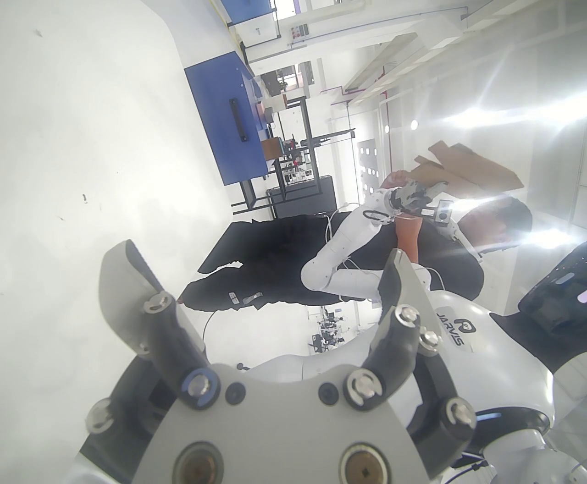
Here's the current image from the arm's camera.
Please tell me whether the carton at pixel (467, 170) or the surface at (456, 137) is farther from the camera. surface at (456, 137)
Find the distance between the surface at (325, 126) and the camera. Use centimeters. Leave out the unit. 677.0
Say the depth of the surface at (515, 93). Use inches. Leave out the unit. 143.8
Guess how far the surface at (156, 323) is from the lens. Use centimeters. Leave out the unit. 6.9
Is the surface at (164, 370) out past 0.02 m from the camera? yes
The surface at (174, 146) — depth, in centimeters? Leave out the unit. 49.6
